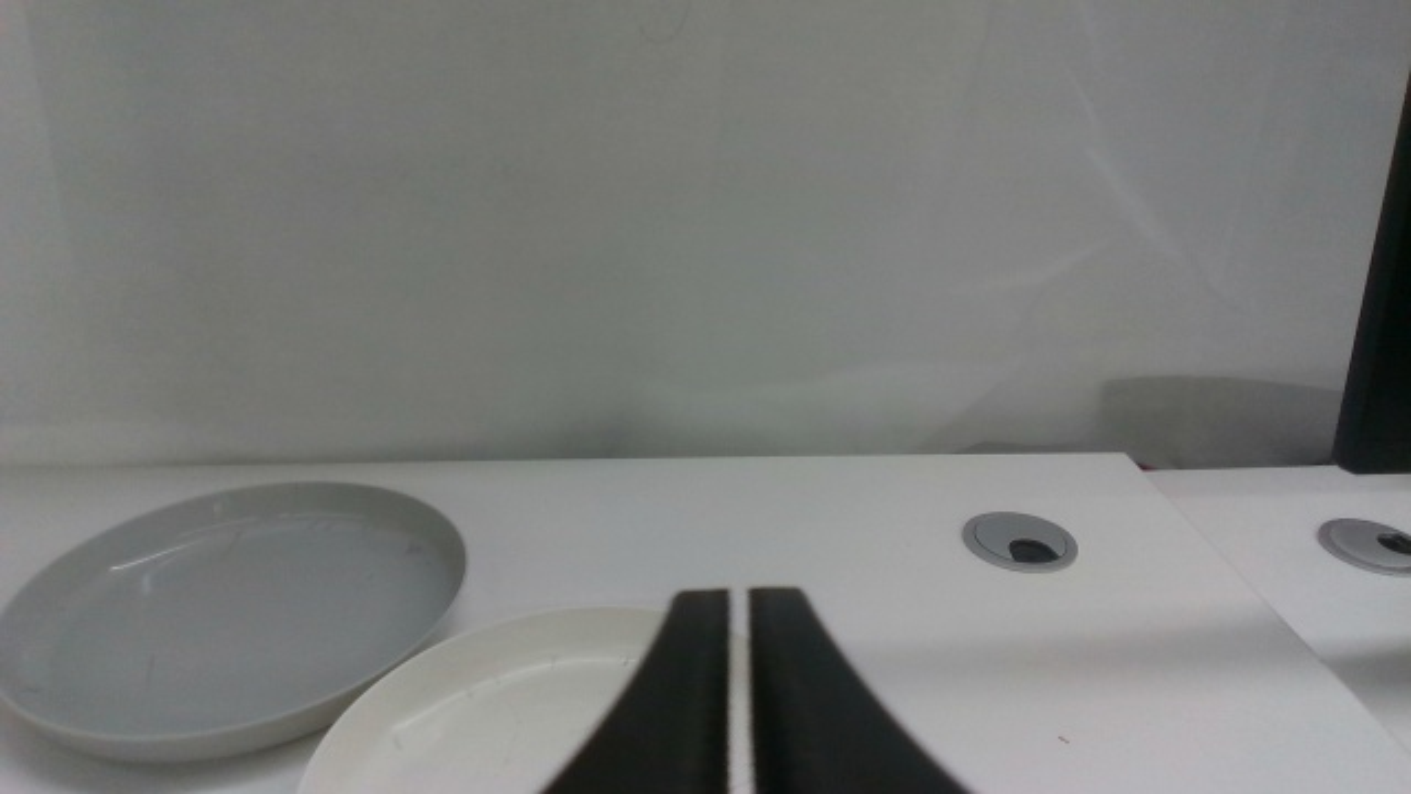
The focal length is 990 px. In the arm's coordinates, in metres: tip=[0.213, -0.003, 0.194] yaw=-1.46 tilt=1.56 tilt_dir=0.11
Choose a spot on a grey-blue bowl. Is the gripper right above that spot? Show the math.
Grey-blue bowl: pixel (221, 607)
Going straight down, the gripper lands: below the image
Gap right in the image ≈ -0.215 m
Gap up in the image ≈ 0.282 m
Image right, in the arm's axes = (cos(yaw), sin(yaw)) = (cos(-1.46), sin(-1.46)) = (0.111, -0.994)
Image up, in the arm's axes = (-sin(yaw), cos(yaw)) = (0.994, 0.111)
Move = gap right × image right + gap up × image up = -0.215 × (0.111, -0.994) + 0.282 × (0.994, 0.111) = (0.256, 0.245) m
Target = tip + move = (0.213, -0.003) + (0.256, 0.245) = (0.469, 0.242) m
Distance to move = √(0.256² + 0.245²) = 0.354 m
Lined up (within 0.02 m)? 0.354 ≥ 0.02, so no
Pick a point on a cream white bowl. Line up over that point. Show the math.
Cream white bowl: pixel (497, 706)
Going straight down, the gripper lands: below the image
Gap right in the image ≈ -0.080 m
Gap up in the image ≈ 0.220 m
Image right, in the arm's axes = (cos(yaw), sin(yaw)) = (cos(-1.46), sin(-1.46)) = (0.111, -0.994)
Image up, in the arm's axes = (-sin(yaw), cos(yaw)) = (0.994, 0.111)
Move = gap right × image right + gap up × image up = -0.080 × (0.111, -0.994) + 0.220 × (0.994, 0.111) = (0.210, 0.104) m
Target = tip + move = (0.213, -0.003) + (0.210, 0.104) = (0.423, 0.101) m
Distance to move = √(0.210² + 0.104²) = 0.234 m
Lined up before the move (within 0.02 m)? 0.234 ≥ 0.02, so no
